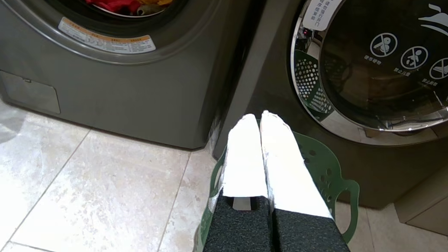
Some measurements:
Q1. Is the laundry basket at (325, 167) out past 100 centimeters from the camera? Answer yes or no.
A1. no

Q2. From the camera, how far is point (414, 150)?
A2. 76.5 centimeters

Q3. From the camera, how far is point (315, 56)?
A3. 61.2 centimeters

Q4. What's the length of the vector from the laundry basket at (325, 167) to point (427, 122)?
A4. 27.8 centimeters

Q5. Distance, point (99, 2) to point (315, 56)?
A5. 58.3 centimeters

Q6. What depth would a depth sensor at the camera report for point (256, 109)?
A6. 74.7 centimeters

Q7. Find the real distance, not the image one, between point (117, 72) and point (414, 150).
A7. 85.3 centimeters

Q8. What's the distance from my viewpoint to point (193, 56)?
A8. 70.3 centimeters

